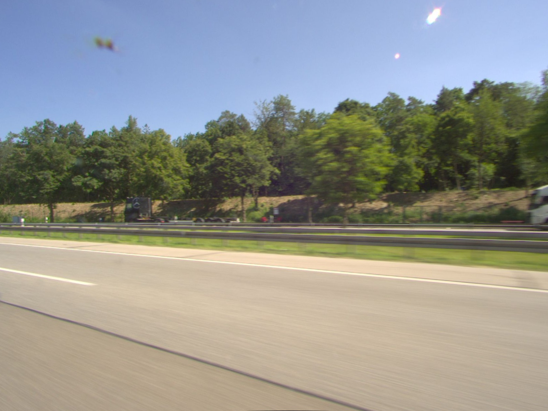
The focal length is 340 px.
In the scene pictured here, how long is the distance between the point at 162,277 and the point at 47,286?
88.4 inches

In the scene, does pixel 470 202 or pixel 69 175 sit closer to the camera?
pixel 470 202

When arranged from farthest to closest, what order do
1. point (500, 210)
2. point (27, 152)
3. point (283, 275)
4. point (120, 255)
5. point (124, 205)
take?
point (124, 205)
point (27, 152)
point (500, 210)
point (120, 255)
point (283, 275)

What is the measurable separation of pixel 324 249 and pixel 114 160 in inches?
1757

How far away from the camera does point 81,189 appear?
50459 millimetres

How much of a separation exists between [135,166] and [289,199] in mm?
23549

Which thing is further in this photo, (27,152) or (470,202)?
(27,152)

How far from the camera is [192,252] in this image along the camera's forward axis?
1352 cm

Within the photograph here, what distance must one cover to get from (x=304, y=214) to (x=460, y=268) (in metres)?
40.5

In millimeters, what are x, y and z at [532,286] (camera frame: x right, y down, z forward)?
(5367, 1616, 6759)

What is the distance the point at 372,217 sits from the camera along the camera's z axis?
45.0m

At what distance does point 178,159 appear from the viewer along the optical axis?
166 feet

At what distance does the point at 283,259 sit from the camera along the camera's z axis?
442 inches

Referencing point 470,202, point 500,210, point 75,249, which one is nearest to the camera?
point 75,249

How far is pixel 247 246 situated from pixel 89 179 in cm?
4370

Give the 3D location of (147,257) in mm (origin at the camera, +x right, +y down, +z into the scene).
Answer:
(-4392, 1751, 11881)

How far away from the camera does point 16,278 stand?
8161 mm

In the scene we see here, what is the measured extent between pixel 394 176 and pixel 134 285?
41.8 metres

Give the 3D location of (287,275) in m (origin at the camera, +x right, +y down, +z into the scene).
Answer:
(0.34, 1.65, 8.22)

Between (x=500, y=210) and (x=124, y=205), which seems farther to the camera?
(x=124, y=205)

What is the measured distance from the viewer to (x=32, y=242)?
1889cm

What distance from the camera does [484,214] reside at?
36941mm

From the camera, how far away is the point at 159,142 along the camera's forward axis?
49.9 metres
